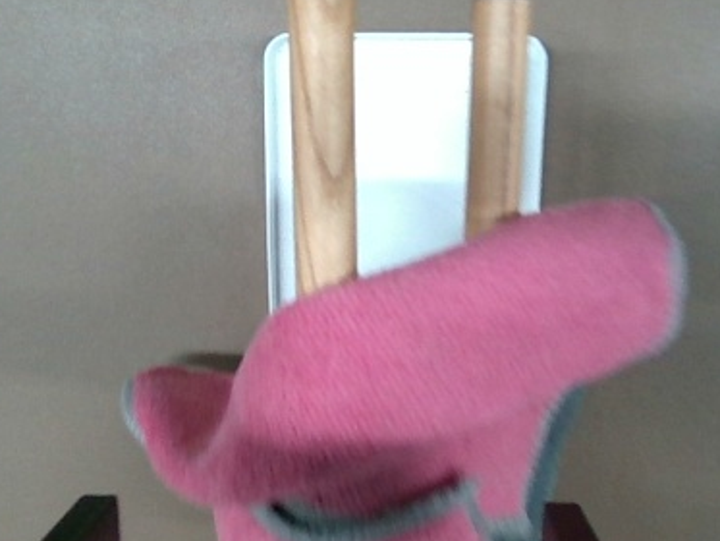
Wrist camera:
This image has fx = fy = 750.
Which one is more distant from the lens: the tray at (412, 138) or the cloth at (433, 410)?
the tray
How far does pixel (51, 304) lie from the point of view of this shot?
318 millimetres
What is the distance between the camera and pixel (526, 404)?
174 millimetres
